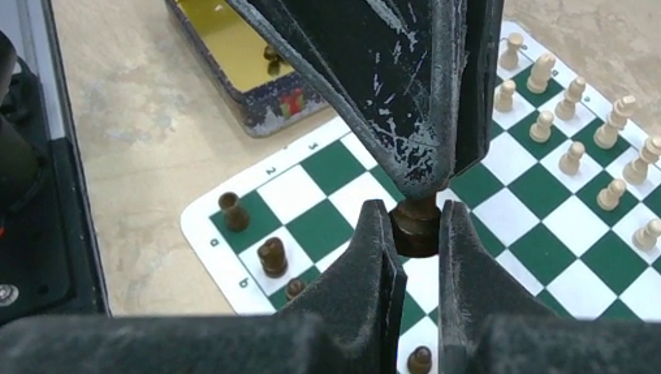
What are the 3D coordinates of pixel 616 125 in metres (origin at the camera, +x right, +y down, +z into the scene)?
(0.218, -0.046, 0.403)

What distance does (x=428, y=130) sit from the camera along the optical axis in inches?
4.75

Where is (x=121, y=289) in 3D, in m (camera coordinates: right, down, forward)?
(-0.133, 0.066, 0.397)

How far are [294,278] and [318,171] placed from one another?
0.294 ft

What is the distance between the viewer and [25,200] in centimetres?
41.2

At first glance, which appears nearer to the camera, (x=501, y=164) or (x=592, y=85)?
(x=501, y=164)

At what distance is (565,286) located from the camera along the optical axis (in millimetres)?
371

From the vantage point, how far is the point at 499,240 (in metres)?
0.39

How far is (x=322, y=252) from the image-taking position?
0.40 m

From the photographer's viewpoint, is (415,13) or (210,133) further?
(210,133)

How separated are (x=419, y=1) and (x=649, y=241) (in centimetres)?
34.5

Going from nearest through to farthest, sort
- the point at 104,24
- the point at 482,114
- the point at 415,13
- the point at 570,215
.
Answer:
the point at 415,13 < the point at 482,114 < the point at 570,215 < the point at 104,24

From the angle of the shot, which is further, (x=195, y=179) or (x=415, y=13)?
(x=195, y=179)

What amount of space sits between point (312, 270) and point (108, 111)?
212 mm

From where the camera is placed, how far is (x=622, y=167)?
416 mm

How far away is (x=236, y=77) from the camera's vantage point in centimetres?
47.9

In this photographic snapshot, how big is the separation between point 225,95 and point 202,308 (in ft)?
0.52

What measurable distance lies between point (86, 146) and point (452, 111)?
1.294 ft

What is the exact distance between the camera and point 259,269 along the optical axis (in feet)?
1.30

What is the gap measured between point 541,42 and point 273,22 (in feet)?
1.39

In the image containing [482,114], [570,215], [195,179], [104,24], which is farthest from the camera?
[104,24]

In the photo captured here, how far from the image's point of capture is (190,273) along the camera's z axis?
15.69 inches

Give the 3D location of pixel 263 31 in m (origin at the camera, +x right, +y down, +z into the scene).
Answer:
(-0.015, -0.035, 0.129)
